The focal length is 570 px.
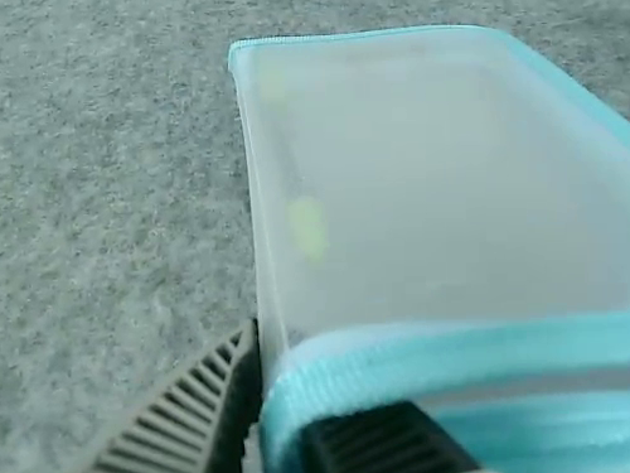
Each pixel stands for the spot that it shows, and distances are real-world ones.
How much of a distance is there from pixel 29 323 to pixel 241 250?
0.282 feet

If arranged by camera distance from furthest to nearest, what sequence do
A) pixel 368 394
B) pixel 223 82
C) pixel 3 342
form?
pixel 223 82 > pixel 3 342 > pixel 368 394

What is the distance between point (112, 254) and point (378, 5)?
0.627ft

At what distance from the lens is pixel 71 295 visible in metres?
0.228

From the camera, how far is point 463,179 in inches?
8.26

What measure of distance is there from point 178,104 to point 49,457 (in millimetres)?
168

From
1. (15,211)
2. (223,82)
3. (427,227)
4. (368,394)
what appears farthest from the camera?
(223,82)

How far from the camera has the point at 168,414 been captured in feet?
0.310

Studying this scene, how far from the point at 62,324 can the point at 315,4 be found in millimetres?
212

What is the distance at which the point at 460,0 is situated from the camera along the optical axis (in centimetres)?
30.3

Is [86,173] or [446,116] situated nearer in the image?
[446,116]

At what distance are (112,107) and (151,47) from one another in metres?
0.047

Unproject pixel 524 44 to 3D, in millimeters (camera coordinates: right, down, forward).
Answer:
(101, -93, 276)

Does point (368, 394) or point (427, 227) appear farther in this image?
point (427, 227)

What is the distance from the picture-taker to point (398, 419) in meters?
0.092

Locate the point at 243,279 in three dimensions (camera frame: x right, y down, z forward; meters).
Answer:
(-0.028, 0.017, 0.222)

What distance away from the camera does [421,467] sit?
0.265 ft

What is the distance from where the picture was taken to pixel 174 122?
27.6 centimetres

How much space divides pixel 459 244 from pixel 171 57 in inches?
7.65

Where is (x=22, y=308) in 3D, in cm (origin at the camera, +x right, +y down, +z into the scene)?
(-11.6, 2.8, 22.7)

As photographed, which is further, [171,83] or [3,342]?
[171,83]

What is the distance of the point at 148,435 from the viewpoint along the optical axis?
8.9 cm

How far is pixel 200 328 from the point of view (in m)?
0.212
